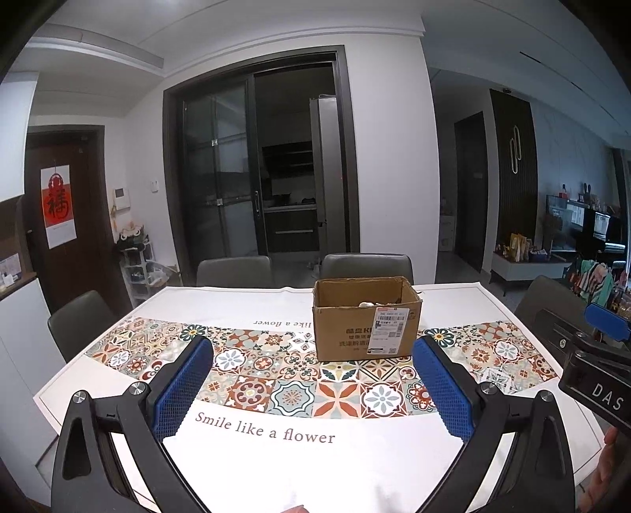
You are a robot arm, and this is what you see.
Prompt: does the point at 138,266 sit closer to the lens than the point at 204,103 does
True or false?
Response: False.

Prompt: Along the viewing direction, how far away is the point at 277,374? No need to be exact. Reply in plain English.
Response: Its depth is about 0.5 m.

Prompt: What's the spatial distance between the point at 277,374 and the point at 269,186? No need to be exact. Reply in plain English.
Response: Close to 3.8 m.

